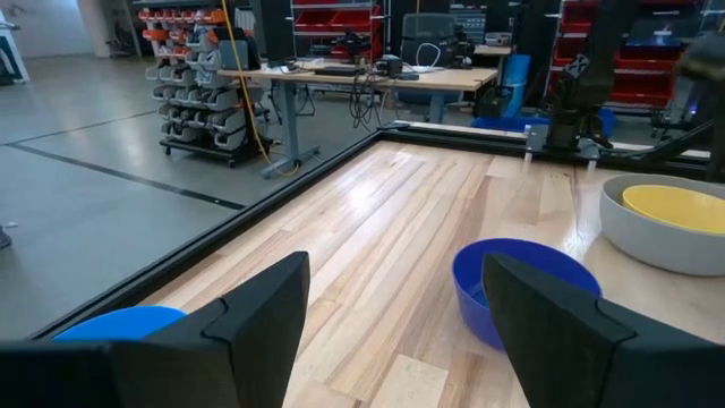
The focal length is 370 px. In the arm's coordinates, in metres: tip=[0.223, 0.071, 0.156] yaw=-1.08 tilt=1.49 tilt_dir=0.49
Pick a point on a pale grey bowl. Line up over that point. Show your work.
Pale grey bowl: pixel (664, 231)
Going straight down, the gripper lands: below the image
Gap right in the image ≈ 0.294 m
Gap up in the image ≈ 0.232 m
Image right, in the arm's axes = (cos(yaw), sin(yaw)) = (cos(-1.08), sin(-1.08)) = (0.471, -0.882)
Image up, in the arm's axes = (-sin(yaw), cos(yaw)) = (0.882, 0.471)
Move = gap right × image right + gap up × image up = 0.294 × (0.471, -0.882) + 0.232 × (0.882, 0.471) = (0.343, -0.150) m
Goal = tip + move = (0.223, 0.071) + (0.343, -0.150) = (0.566, -0.079) m
Length of the move = √(0.343² + (-0.150)²) = 0.374 m
Lined up to begin with (within 0.02 m)? 0.374 ≥ 0.02, so no
